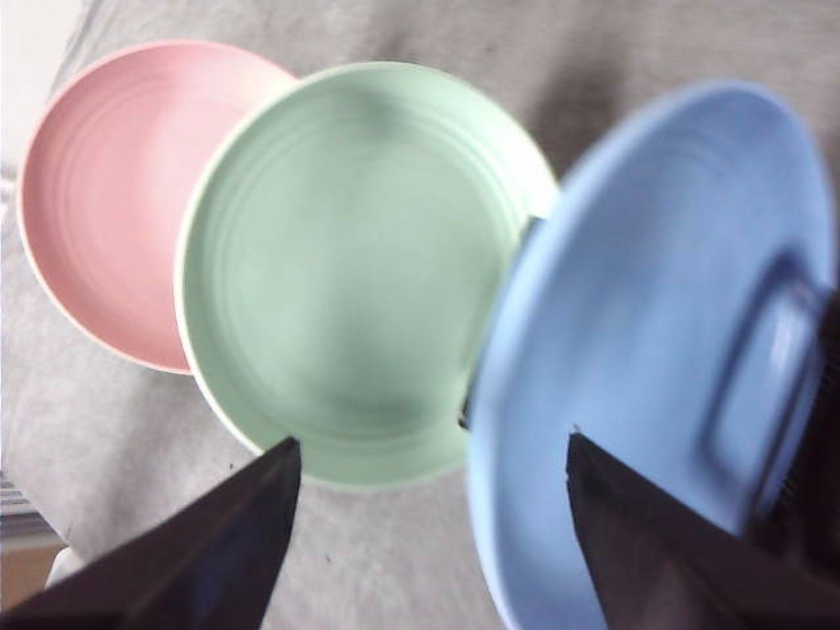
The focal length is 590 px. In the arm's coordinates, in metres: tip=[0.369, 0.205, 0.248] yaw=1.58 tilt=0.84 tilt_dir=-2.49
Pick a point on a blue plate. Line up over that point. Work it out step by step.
Blue plate: at (658, 340)
Spot straight below the gripper: (490, 459)
Error right in the image ≈ 0.021 m
Error up in the image ≈ 0.046 m
Image right, in the arm's axes = (cos(yaw), sin(yaw)) = (cos(1.58), sin(1.58)) = (-0.009, 1.000)
Image up, in the arm's axes = (-sin(yaw), cos(yaw)) = (-1.000, -0.009)
Move = error right * image right + error up * image up = 0.021 * (-0.009, 1.000) + 0.046 * (-1.000, -0.009) = (-0.046, 0.021) m
Target = tip + move = (0.369, 0.205) + (-0.046, 0.021) = (0.323, 0.226) m
Distance to move = sqrt((-0.046)^2 + 0.021^2) = 0.051 m
Lined up already (within 0.02 m)? 0.051 >= 0.02, so no
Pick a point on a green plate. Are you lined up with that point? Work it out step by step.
Green plate: at (348, 269)
Spot straight below the gripper: (490, 459)
Error right in the image ≈ -0.117 m
Error up in the image ≈ 0.094 m
Image right, in the arm's axes = (cos(yaw), sin(yaw)) = (cos(1.58), sin(1.58)) = (-0.009, 1.000)
Image up, in the arm's axes = (-sin(yaw), cos(yaw)) = (-1.000, -0.009)
Move = error right * image right + error up * image up = -0.117 * (-0.009, 1.000) + 0.094 * (-1.000, -0.009) = (-0.093, -0.118) m
Target = tip + move = (0.369, 0.205) + (-0.093, -0.118) = (0.276, 0.087) m
Distance to move = sqrt((-0.093)^2 + (-0.118)^2) = 0.150 m
Lined up (within 0.02 m)? 0.150 >= 0.02, so no
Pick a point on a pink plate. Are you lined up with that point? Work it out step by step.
Pink plate: at (105, 197)
Spot straight below the gripper: (490, 459)
Error right in the image ≈ -0.280 m
Error up in the image ≈ 0.158 m
Image right, in the arm's axes = (cos(yaw), sin(yaw)) = (cos(1.58), sin(1.58)) = (-0.009, 1.000)
Image up, in the arm's axes = (-sin(yaw), cos(yaw)) = (-1.000, -0.009)
Move = error right * image right + error up * image up = -0.280 * (-0.009, 1.000) + 0.158 * (-1.000, -0.009) = (-0.155, -0.281) m
Target = tip + move = (0.369, 0.205) + (-0.155, -0.281) = (0.214, -0.076) m
Distance to move = sqrt((-0.155)^2 + (-0.281)^2) = 0.321 m
Lined up (within 0.02 m)? 0.321 >= 0.02, so no
